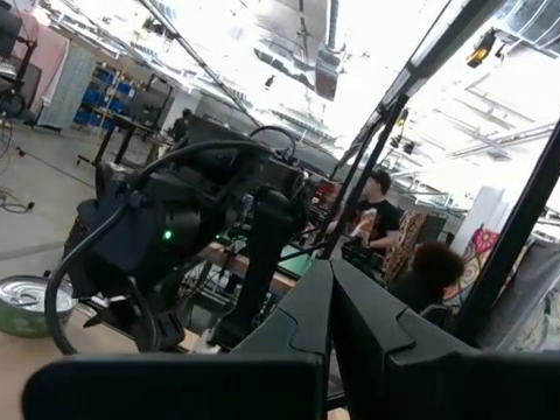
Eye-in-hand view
Distance and direction, both horizontal and vertical, from the gripper's aim to the green tin located at column 28, row 306? A rough figure will do. Answer: Left: 31 centimetres and down: 18 centimetres.
How far should the end effector advance along its axis to be level with the green tin located at column 28, row 306? A rough figure will do. Answer: 25 centimetres.
